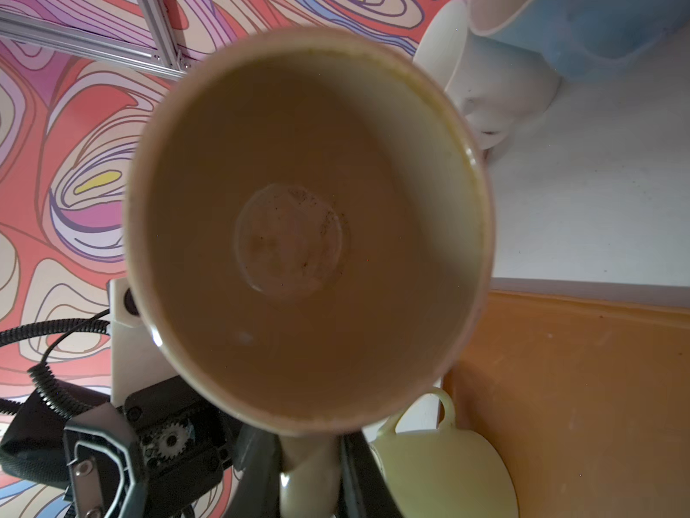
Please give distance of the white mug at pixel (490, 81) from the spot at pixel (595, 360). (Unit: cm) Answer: 19.5 centimetres
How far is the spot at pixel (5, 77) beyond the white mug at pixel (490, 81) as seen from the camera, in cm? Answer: 27.0 centimetres
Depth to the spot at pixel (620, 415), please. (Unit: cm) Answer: 19.9 centimetres
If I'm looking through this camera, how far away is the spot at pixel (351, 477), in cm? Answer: 6.3 centimetres
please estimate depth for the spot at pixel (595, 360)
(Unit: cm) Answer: 21.4 centimetres
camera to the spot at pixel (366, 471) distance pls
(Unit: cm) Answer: 6.4 centimetres
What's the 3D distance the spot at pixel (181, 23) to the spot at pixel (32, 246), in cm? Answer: 52.0 centimetres
